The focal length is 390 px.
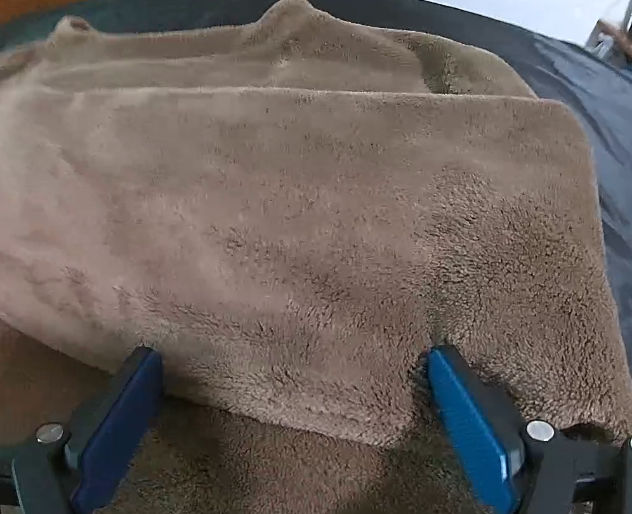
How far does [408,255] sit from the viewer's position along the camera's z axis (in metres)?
0.13

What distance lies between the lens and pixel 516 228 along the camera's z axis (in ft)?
0.41

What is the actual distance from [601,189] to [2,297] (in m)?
0.30

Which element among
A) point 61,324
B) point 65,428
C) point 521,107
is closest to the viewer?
point 65,428

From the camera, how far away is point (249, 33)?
0.775 feet

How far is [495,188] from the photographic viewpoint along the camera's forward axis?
0.448 feet

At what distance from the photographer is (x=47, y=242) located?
0.434 ft

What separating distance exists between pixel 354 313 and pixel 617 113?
315mm

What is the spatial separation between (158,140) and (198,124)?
0.79 inches

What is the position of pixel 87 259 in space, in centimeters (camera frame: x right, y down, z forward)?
(-8.5, 0.2, 12.9)

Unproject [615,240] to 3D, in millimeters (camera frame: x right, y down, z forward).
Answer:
(158, -7, 163)

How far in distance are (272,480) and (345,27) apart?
25.8 centimetres

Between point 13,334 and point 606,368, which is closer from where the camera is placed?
point 606,368

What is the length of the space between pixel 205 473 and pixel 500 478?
0.08 metres

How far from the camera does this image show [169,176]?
153 mm

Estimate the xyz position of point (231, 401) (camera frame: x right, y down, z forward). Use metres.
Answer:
(-0.025, 0.043, 0.109)

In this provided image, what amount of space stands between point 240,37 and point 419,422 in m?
0.25

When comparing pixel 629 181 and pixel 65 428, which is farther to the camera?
pixel 629 181

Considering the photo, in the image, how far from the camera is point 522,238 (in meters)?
0.12

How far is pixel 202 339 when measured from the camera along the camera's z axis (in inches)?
4.57

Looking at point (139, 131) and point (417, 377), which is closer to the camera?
point (417, 377)

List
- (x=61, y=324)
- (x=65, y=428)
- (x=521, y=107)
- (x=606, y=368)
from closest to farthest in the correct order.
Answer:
(x=65, y=428), (x=606, y=368), (x=61, y=324), (x=521, y=107)

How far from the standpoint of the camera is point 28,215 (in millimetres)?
139
